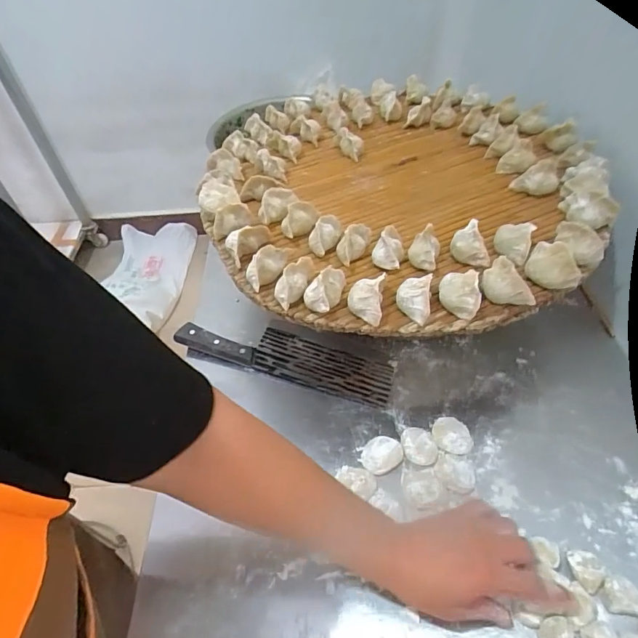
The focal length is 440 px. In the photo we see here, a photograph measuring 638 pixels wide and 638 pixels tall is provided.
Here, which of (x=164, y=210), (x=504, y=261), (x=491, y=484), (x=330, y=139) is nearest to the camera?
(x=504, y=261)

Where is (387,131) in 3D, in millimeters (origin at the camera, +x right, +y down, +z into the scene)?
(107, -293, 684)

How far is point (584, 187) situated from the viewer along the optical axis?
51.2 cm

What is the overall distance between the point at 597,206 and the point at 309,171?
363 mm

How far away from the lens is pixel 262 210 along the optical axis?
53.4cm

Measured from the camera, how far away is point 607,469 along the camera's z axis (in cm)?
48.2

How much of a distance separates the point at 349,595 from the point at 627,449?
0.35m

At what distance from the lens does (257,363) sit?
0.60m

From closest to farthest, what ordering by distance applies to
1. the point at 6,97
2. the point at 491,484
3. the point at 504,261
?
1. the point at 504,261
2. the point at 491,484
3. the point at 6,97

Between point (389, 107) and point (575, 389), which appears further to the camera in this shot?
point (389, 107)

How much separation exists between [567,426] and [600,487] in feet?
0.24

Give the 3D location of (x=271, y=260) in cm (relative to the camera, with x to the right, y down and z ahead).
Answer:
(-5.1, -6.2, 46.9)

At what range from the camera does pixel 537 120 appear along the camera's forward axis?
0.65 meters

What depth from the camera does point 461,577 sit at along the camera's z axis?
0.36 m

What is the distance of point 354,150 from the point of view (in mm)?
628

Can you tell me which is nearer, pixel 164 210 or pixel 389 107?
pixel 389 107

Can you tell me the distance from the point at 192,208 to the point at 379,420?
1625mm

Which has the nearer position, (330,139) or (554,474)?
(554,474)

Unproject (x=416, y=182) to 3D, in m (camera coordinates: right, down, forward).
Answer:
(0.131, -0.183, 0.586)

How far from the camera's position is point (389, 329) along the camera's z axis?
1.420 ft

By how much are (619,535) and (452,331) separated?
266 mm

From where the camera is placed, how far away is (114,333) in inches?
11.18

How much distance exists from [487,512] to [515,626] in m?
0.10
